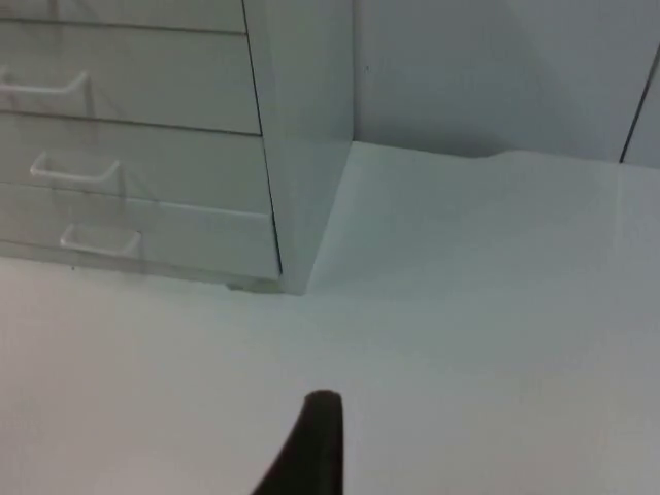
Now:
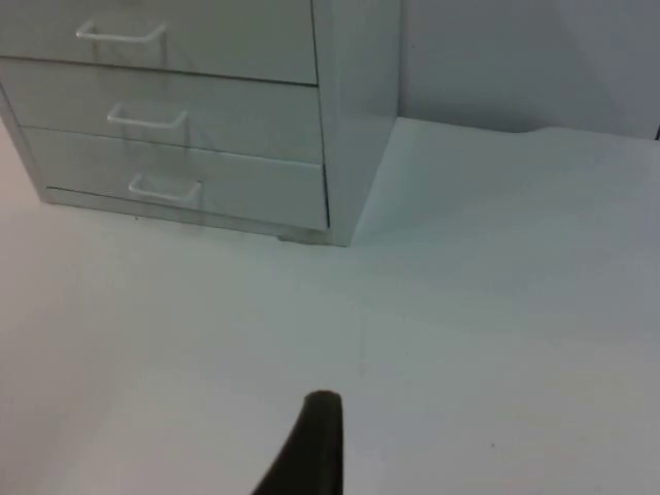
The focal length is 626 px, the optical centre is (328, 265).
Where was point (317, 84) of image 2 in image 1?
[260, 133]
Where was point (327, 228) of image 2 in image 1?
[279, 276]
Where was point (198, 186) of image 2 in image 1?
[137, 237]
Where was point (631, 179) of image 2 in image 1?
[595, 209]
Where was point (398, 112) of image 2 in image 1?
[354, 136]
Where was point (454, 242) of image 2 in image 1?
[415, 286]
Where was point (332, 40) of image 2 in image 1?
[274, 89]
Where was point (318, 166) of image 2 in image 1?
[266, 216]
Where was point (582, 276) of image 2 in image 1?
[548, 322]
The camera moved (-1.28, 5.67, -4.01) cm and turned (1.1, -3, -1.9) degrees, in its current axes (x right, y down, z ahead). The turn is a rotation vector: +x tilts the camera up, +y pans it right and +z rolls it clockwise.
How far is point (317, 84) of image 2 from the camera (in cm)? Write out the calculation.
Same point in image 1: (260, 133)
Lens distortion: small
With the camera's turn undone = (260, 133) rotated by (-1.1, 3, 1.9) degrees = (297, 144)
Shift in y = 144 − 84 = 60 px
Pixels from centre = 144 − 265 = -121 px
Depth = (focal length × move down − pixels from centre × move ahead) ÷ shift = (626 × 5.67 − (-121) × (-4.01)) ÷ 60 = (3549.42 − 485.21) ÷ 60 = 3064.21 ÷ 60 = 51.1 cm
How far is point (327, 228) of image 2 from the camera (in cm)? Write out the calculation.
Same point in image 1: (279, 276)
Lens distortion: small
With the camera's turn undone = (279, 276) rotated by (-1.1, 3, 1.9) degrees = (311, 287)
Shift in y = 287 − 228 = 59 px
Pixels from centre = 287 − 265 = 22 px
Depth = (focal length × move down − pixels from centre × move ahead) ÷ shift = (626 × 5.67 − 22 × (-4.01)) ÷ 59 = (3549.42 − (-88.22)) ÷ 59 = 3637.64 ÷ 59 = 61.7 cm
